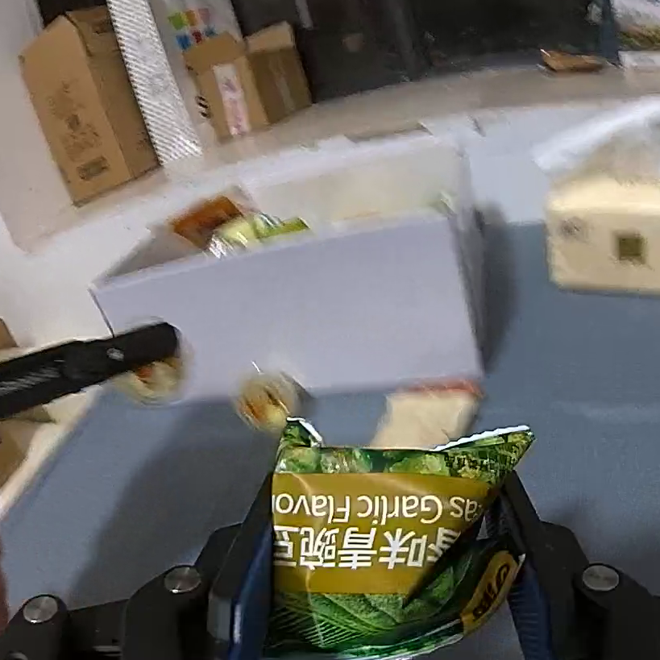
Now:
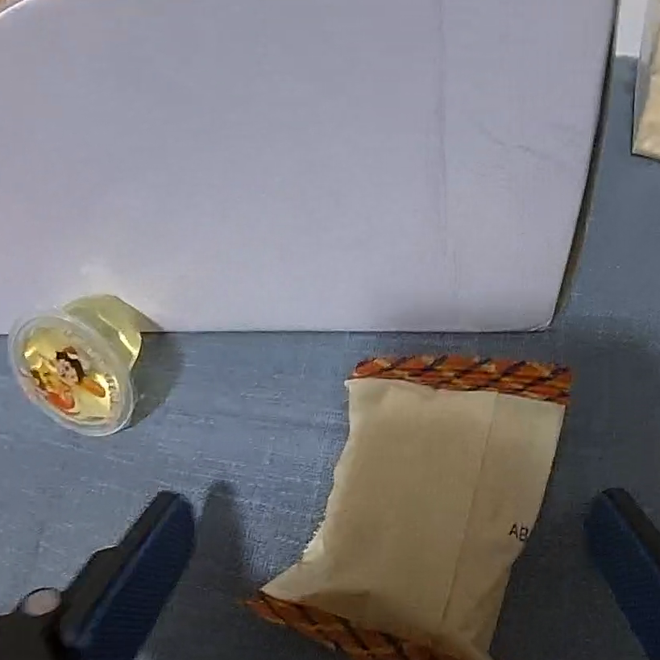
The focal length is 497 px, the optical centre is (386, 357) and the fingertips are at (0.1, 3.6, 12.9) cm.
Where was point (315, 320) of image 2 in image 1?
[376, 377]
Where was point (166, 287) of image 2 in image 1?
[304, 359]
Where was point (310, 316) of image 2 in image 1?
[373, 373]
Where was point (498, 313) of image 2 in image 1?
[454, 365]
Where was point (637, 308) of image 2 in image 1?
[534, 360]
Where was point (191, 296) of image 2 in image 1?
[320, 367]
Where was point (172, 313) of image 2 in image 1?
[310, 377]
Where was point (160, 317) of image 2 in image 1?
[305, 379]
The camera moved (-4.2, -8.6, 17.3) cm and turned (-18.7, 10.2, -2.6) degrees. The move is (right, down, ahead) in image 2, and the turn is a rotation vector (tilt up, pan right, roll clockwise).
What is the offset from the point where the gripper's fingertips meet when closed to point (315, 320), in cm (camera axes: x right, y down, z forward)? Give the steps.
Match in image 1: (376, 377)
Lens distortion: small
Without the rotation = (376, 377) rotated by (18.7, -10.2, 2.6) degrees = (286, 206)
Parallax in y = 206 - 320 = -114 px
Pixels from centre = 206 - 357 = -151 px
Depth = (focal length × move down - pixels from centre × move ahead) / parallax = (497 × (-8.6) - (-151) × 17.3) / (-114) = (-4274.2 - (-2612.3)) / (-114) = -1661.9 / (-114) = 14.6 cm
Right of the camera = (x - centre x) × depth / focal length = (315 - 386) × 14.6 / 497 = -2.1 cm
Down from the camera = (y - centre y) × depth / focal length = (320 - 357) × 14.6 / 497 = -1.1 cm
From the fingertips = (right, down, depth) - fingertips = (-2.1, -1.1, 14.6) - (0.1, 3.6, 12.9) = (-2.2, -4.7, 1.7) cm
Between the fingers? no
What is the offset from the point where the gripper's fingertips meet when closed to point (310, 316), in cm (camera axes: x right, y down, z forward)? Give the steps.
Match in image 1: (373, 373)
Lens distortion: small
Without the rotation = (373, 373) rotated by (18.7, -10.2, 2.6) degrees = (283, 202)
Parallax in y = 202 - 316 = -114 px
Pixels from centre = 202 - 357 = -155 px
Depth = (focal length × move down - pixels from centre × move ahead) / parallax = (497 × (-8.6) - (-155) × 17.3) / (-114) = (-4274.2 - (-2681.5)) / (-114) = -1592.7 / (-114) = 14.0 cm
Right of the camera = (x - centre x) × depth / focal length = (310 - 386) × 14.0 / 497 = -2.1 cm
Down from the camera = (y - centre y) × depth / focal length = (316 - 357) × 14.0 / 497 = -1.2 cm
From the fingertips = (right, down, depth) - fingertips = (-2.1, -1.2, 14.0) - (0.1, 3.6, 12.9) = (-2.2, -4.8, 1.1) cm
Between the fingers? no
